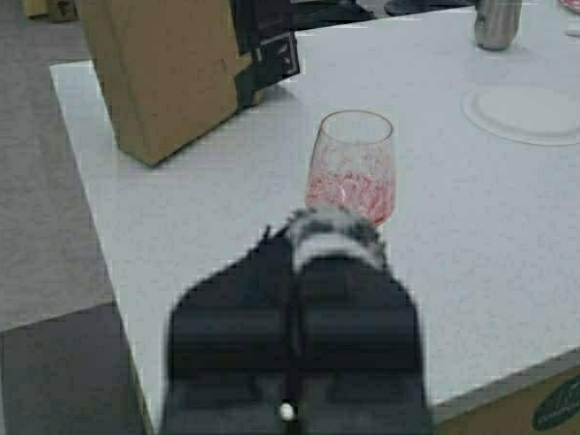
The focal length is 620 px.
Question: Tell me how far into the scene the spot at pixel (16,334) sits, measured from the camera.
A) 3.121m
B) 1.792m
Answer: B) 1.792m

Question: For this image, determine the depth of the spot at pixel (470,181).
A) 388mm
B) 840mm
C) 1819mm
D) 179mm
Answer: B) 840mm

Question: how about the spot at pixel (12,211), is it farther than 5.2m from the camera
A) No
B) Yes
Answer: A) No

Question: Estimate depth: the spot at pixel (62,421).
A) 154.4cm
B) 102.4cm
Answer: A) 154.4cm

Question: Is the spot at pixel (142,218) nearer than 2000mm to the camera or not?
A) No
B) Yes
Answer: B) Yes

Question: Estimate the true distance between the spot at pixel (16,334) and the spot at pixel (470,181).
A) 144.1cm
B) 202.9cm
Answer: A) 144.1cm

